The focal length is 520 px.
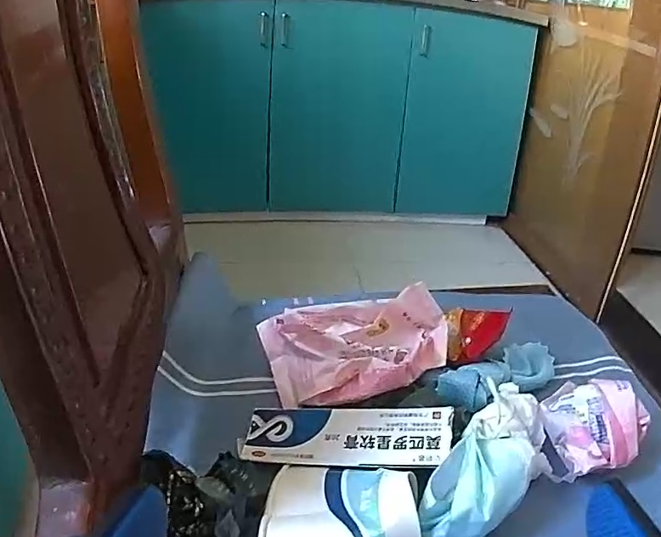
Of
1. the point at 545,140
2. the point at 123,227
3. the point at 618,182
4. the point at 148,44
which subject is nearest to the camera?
the point at 123,227

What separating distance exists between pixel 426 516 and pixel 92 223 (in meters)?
0.244

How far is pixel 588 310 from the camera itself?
1.322m

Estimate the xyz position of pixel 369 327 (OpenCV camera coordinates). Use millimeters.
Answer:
(30, 46, 405)

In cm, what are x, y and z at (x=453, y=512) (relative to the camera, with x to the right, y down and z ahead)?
(6.4, 12.8, 24.7)

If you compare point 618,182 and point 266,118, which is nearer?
point 618,182

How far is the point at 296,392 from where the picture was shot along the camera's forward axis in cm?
37.7

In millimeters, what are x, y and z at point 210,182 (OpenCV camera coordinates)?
(-390, -285, 1653)

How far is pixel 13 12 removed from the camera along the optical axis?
0.602 ft

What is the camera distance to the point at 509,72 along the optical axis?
1578mm

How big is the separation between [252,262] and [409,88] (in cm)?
72.7

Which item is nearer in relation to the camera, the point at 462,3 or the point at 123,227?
the point at 123,227

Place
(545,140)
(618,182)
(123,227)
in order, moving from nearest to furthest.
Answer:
(123,227) < (618,182) < (545,140)

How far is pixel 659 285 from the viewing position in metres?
1.582

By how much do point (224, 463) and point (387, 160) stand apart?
151.3cm

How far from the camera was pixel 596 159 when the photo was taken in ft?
4.230

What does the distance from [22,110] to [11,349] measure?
0.336 ft

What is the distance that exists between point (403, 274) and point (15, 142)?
1.355 m

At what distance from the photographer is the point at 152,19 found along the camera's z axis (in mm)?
1378

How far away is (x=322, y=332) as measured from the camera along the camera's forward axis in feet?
1.283

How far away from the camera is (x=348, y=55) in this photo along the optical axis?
1.512 metres

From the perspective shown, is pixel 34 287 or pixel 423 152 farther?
pixel 423 152

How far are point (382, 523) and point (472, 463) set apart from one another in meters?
0.061
